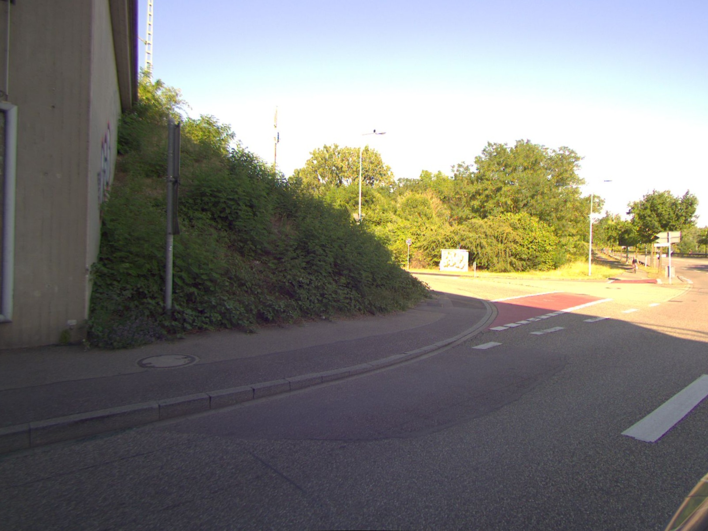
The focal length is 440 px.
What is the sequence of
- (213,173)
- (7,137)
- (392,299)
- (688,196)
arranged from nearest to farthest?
1. (7,137)
2. (392,299)
3. (213,173)
4. (688,196)

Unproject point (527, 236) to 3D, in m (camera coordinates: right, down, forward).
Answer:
(16.29, -2.67, 40.93)

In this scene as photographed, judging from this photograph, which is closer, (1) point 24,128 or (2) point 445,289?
(1) point 24,128

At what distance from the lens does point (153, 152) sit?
517 inches

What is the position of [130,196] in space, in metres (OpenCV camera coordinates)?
(-5.39, -1.61, 10.72)

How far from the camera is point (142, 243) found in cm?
757

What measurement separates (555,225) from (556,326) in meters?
36.2

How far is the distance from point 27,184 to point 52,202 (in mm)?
353

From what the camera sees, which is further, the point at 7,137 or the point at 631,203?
the point at 631,203

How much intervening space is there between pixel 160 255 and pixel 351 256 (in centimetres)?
473

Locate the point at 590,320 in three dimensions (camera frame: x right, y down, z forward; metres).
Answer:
(5.97, 1.34, 10.98)

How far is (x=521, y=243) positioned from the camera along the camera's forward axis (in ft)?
135

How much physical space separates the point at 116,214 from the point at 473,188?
5032 centimetres

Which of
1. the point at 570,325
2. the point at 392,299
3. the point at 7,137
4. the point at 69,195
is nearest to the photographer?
the point at 7,137

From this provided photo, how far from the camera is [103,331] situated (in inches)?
250

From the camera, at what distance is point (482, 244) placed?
137 feet

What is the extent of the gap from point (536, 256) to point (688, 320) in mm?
30870

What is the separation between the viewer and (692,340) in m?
8.36

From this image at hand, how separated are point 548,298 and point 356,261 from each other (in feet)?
27.1

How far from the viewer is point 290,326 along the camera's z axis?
8101mm

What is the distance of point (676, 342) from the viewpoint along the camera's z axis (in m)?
8.16

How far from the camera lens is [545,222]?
42.9m

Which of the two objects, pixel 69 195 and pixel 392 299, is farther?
pixel 392 299
